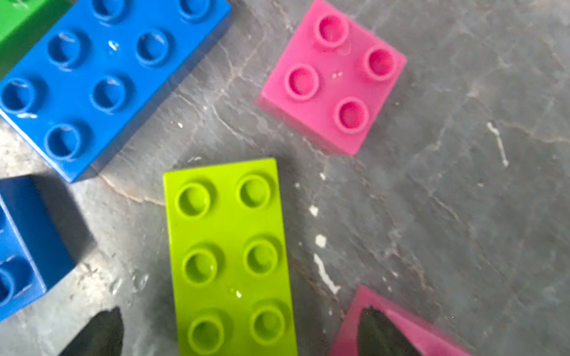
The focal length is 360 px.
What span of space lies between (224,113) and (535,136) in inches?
4.31

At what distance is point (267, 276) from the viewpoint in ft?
0.338

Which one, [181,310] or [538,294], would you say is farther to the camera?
[538,294]

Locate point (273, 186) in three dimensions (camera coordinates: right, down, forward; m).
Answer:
(-0.004, 0.002, 0.102)

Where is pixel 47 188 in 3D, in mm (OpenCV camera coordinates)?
(-75, 3, 107)

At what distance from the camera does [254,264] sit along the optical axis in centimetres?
10.2

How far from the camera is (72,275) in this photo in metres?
0.110

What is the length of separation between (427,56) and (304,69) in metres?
0.055

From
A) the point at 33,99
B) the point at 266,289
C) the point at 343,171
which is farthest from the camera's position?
the point at 343,171

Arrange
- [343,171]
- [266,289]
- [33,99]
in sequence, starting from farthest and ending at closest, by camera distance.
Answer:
[343,171], [266,289], [33,99]

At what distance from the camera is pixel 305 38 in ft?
0.327

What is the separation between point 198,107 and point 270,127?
0.080ft

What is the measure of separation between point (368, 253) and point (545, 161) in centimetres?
7.1

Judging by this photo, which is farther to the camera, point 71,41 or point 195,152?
point 195,152

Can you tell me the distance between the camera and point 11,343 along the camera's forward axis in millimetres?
109

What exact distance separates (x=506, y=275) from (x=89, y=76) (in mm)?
147

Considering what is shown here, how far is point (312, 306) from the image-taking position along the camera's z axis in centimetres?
12.6

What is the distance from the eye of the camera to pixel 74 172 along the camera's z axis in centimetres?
9.0

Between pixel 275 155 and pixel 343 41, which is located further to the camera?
pixel 275 155

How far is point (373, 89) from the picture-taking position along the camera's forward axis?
10.4 centimetres

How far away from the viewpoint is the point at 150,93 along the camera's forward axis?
3.67 inches

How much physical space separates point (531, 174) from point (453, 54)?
0.048 meters

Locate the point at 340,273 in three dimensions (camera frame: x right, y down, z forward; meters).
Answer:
(0.017, 0.028, 0.127)
